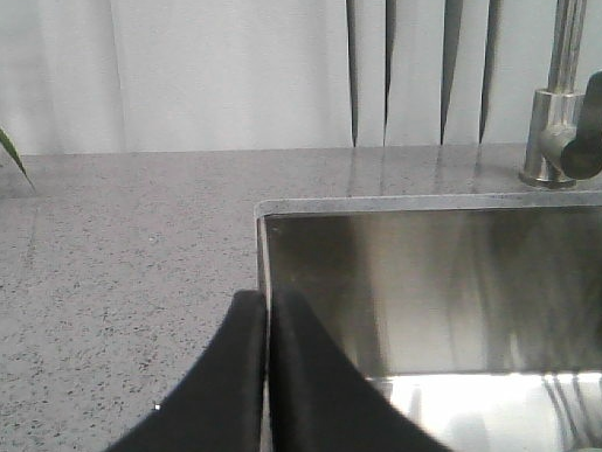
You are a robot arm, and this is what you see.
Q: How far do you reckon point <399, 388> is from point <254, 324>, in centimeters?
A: ~52.1 cm
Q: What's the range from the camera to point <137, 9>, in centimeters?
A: ~61.9 cm
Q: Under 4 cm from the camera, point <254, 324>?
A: No
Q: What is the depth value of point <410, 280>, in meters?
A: ~0.563 m
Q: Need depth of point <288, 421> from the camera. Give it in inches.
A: ~3.3 in
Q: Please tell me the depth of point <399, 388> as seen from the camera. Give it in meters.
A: ~0.591 m
